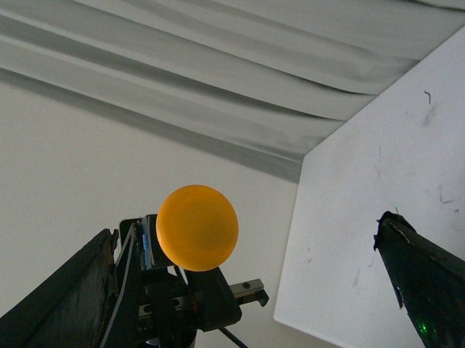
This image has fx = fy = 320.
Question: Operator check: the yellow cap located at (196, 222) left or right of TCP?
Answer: Confirmed: left.

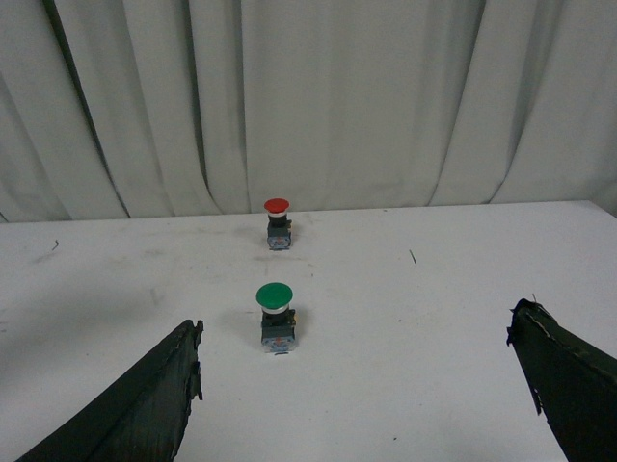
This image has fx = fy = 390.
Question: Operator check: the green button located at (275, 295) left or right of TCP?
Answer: Confirmed: left.

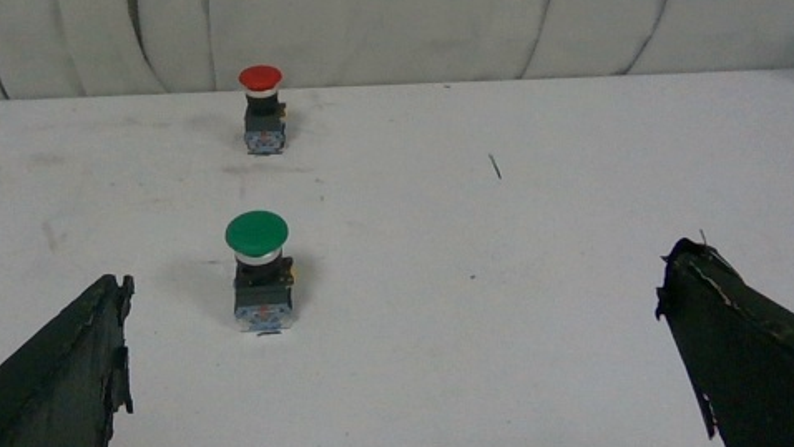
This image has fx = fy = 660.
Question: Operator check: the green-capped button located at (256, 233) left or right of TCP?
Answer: Confirmed: left.

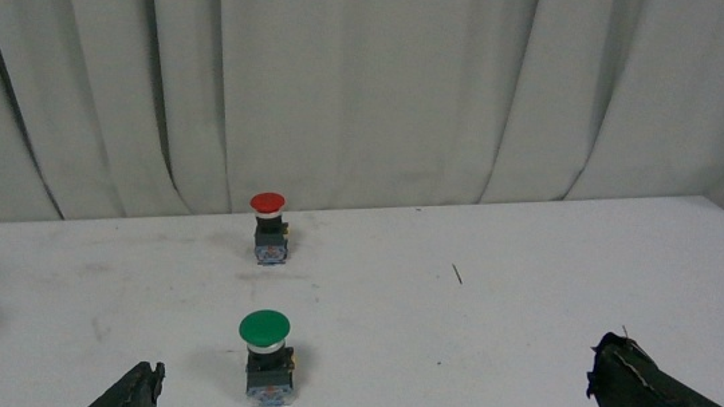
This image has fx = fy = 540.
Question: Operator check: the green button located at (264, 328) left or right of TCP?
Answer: Confirmed: left.

